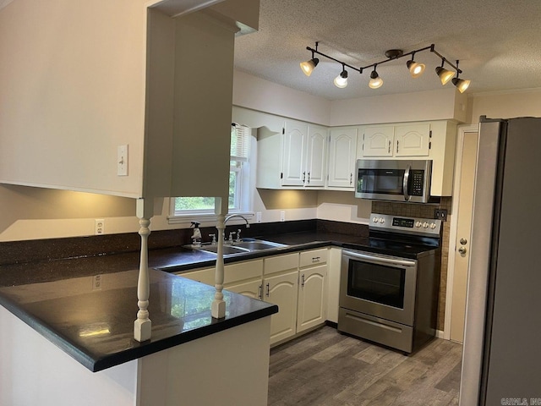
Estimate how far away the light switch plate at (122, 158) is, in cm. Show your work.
Edges: (122, 144), (122, 176)
Physical span ~ 11.4 cm
Span in pixels = 176 - 144 = 32 px
Focal length ~ 400 px
Distance = focal length * physical span / span in pixels = 400 * 11.4 / 32 = 142.5 cm
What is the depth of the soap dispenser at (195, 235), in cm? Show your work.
Edges: (195, 221), (196, 245)
Physical span ~ 21.0 cm
Span in pixels = sqrt((196 - 195)**2 + (245 - 221)**2) = 24 px
Distance = focal length * physical span / span in pixels = 400 * 21.0 / 24 = 350.0 cm
